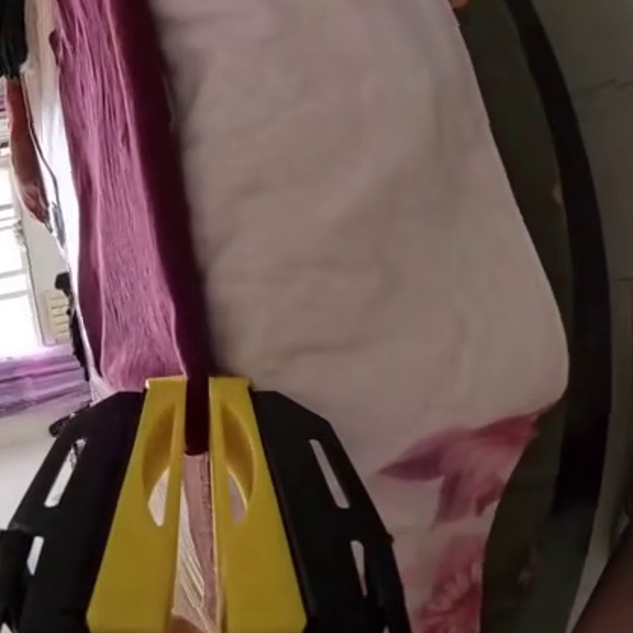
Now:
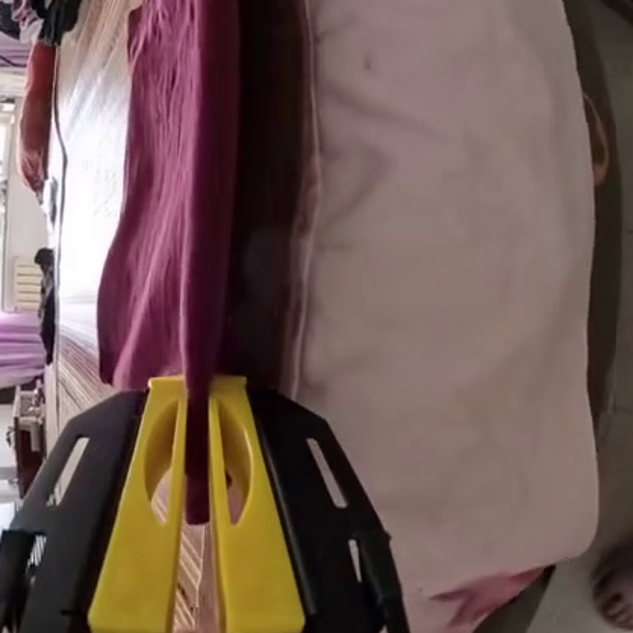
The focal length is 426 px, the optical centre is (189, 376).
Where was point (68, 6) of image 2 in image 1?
[14, 40]
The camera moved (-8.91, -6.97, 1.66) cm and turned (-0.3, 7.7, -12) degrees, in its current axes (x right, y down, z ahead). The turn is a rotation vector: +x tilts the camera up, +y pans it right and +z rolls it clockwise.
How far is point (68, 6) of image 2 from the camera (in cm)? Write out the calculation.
Same point in image 1: (14, 40)
Lens distortion: too large to triangulate
Depth by eye ≈ 89.2 cm
